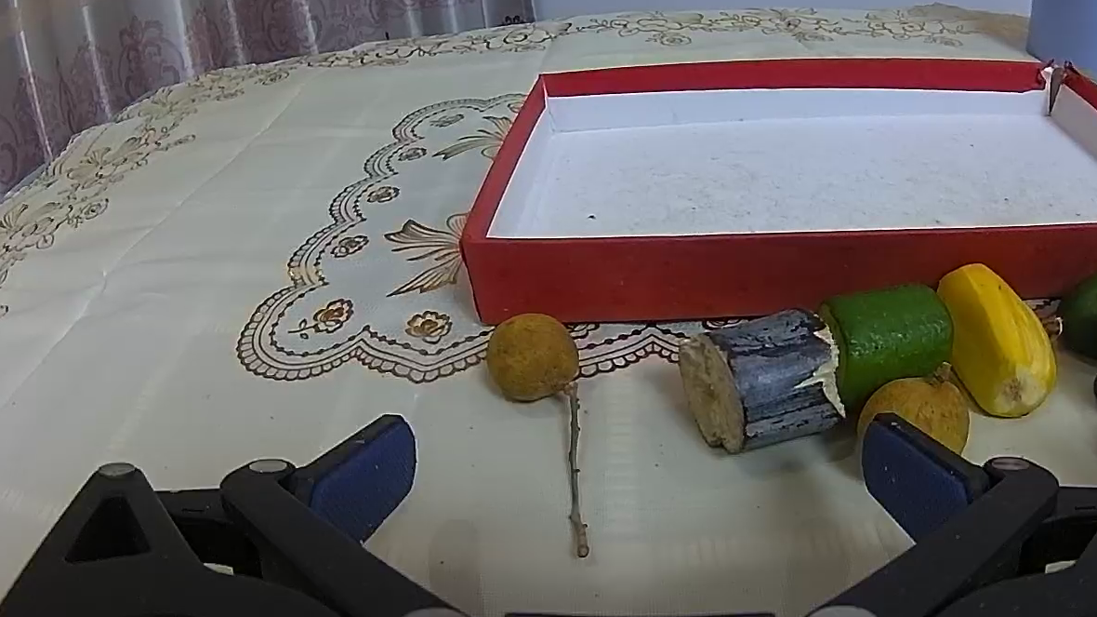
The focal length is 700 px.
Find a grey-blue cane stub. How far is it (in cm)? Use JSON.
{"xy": [763, 390], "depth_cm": 17.0}
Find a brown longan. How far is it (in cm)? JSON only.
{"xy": [533, 357], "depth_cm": 20.0}
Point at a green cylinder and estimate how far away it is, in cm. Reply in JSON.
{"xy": [893, 339], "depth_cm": 18.2}
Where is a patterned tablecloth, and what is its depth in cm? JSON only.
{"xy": [182, 232], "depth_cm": 32.4}
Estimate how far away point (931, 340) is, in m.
0.18
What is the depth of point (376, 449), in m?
0.12
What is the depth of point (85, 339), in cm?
24.2
